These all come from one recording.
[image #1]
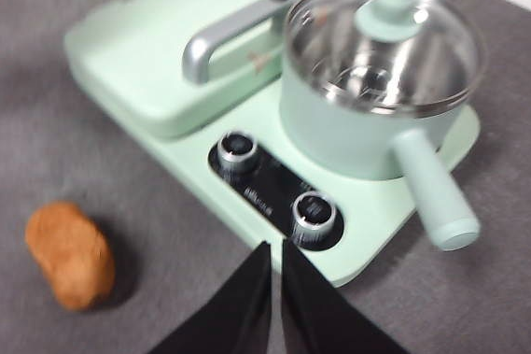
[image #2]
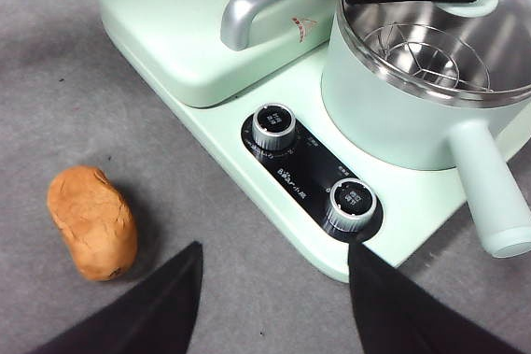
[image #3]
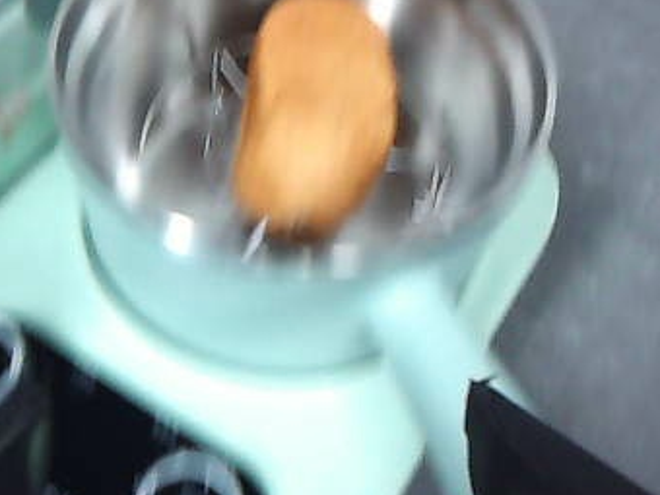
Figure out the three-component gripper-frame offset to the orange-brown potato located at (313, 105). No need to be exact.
Right 17 mm, up 5 mm and forward 153 mm.
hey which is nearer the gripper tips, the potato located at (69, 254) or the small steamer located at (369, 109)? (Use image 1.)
The small steamer.
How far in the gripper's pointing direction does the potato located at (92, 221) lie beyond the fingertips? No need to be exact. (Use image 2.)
159 mm.
